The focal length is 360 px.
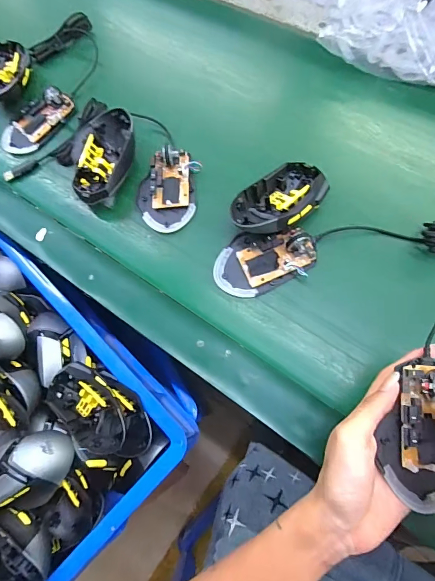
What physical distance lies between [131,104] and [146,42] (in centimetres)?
11.6

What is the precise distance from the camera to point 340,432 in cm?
27.2

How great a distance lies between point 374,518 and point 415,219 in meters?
0.29

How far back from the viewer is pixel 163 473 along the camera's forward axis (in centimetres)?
41.8

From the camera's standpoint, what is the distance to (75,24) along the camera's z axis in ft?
1.74

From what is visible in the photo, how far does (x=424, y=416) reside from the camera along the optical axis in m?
0.29

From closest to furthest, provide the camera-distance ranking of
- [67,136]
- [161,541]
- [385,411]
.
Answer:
[385,411] → [67,136] → [161,541]

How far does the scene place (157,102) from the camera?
1.596 feet

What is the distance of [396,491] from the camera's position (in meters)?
0.28

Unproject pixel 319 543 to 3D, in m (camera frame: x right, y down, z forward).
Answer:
(0.076, 0.188, 0.270)

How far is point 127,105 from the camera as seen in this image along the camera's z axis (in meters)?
0.48

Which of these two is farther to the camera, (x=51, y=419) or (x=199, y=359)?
(x=51, y=419)

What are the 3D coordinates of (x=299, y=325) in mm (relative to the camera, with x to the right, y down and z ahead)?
(88, 38, 387)

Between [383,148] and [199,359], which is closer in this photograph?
[199,359]

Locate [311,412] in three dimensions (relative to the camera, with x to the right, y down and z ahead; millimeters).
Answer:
(92, 120, 356)

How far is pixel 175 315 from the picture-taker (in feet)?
1.33

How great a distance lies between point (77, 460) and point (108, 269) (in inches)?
8.84

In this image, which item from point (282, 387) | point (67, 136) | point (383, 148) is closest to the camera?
point (282, 387)

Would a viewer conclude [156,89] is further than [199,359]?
Yes

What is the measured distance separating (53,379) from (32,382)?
0.05 metres

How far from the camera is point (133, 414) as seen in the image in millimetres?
477

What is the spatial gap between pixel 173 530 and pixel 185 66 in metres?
1.06

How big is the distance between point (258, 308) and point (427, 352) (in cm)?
16.3
